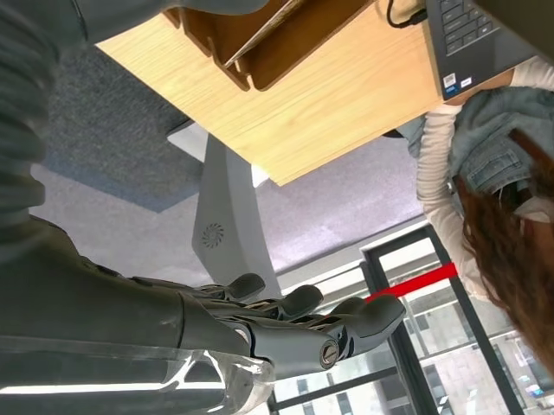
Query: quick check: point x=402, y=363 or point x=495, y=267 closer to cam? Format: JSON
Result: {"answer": "point x=495, y=267"}
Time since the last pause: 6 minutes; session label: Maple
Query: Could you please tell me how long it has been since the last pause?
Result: 6 minutes
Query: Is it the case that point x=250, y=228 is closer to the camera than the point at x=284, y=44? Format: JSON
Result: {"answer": false}
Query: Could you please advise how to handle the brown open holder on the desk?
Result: Please grip it firmly by a side wall and keep it level so that anything inside stays put.
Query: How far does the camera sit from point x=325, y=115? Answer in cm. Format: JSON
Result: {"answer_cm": 54.3}
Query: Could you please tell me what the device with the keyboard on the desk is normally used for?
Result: Computing and typing
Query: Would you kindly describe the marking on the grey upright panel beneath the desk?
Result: It has a round pattern of small dark dots or holes.
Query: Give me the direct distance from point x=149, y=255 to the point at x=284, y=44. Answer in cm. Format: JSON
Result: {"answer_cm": 256.0}
